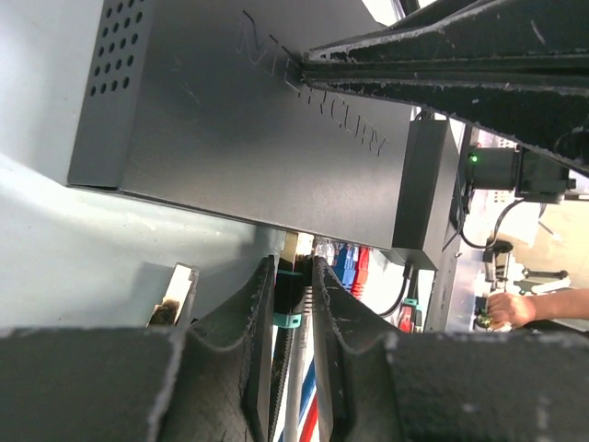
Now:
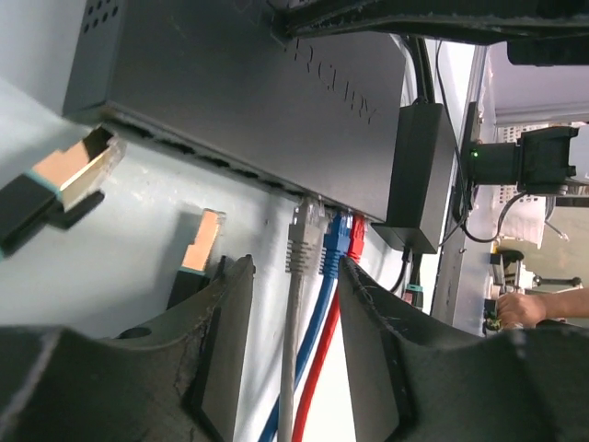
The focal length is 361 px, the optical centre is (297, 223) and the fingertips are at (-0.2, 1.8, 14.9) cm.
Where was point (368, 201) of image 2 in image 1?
[375, 234]
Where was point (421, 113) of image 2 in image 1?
[426, 130]
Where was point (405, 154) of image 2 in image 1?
[409, 173]
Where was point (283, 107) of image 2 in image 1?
[296, 154]
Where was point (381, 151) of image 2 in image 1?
[389, 180]
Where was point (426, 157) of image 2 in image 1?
[430, 178]
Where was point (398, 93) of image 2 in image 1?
[407, 117]
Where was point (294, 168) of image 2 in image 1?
[305, 216]
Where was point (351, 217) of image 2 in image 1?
[356, 248]
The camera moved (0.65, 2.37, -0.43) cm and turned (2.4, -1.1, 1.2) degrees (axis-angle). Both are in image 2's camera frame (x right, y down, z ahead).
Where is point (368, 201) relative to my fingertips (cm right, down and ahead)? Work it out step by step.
Match in image 1: (375, 234)
Lens distortion: small
Corrected for the turn = (375, 234) rotated by (-2.4, 1.1, -1.2) degrees = (383, 248)
Disparity in y = 248 − 201 = 47 px
Pixels from centre = 248 − 223 = 25 px
Depth = (focal length × move down − pixels from centre × move ahead) / disparity = (361 × 2.37 − 25 × (-0.43)) / 47 = (855.57 − (-10.75)) / 47 = 866.32 / 47 = 18.4 cm
Right of the camera = (x − centre x) × depth / focal length = (368 − 297) × 18.4 / 361 = 3.6 cm
Down from the camera = (y − centre y) × depth / focal length = (201 − 223) × 18.4 / 361 = -1.1 cm
From the fingertips = (right, down, depth) − fingertips = (3.6, -1.1, 18.4) − (-0.2, 1.8, 14.9) = (3.8, -2.9, 3.5) cm
Would closing now pinch that exact spot? no
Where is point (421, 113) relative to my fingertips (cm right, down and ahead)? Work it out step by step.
Match in image 1: (426, 130)
Lens distortion: small
Corrected for the turn = (426, 130) rotated by (-2.4, 1.1, -1.2) degrees = (431, 143)
Disparity in y = 143 − 113 = 30 px
Pixels from centre = 143 − 223 = -80 px
Depth = (focal length × move down − pixels from centre × move ahead) / disparity = (361 × 2.37 − (-80) × (-0.43)) / 30 = (855.57 − 34.4) / 30 = 821.17 / 30 = 27.4 cm
Right of the camera = (x − centre x) × depth / focal length = (421 − 297) × 27.4 / 361 = 9.4 cm
Down from the camera = (y − centre y) × depth / focal length = (113 − 223) × 27.4 / 361 = -8.3 cm
From the fingertips = (right, down, depth) − fingertips = (9.4, -8.3, 27.4) − (-0.2, 1.8, 14.9) = (9.6, -10.1, 12.5) cm
Would closing now pinch that exact spot? no
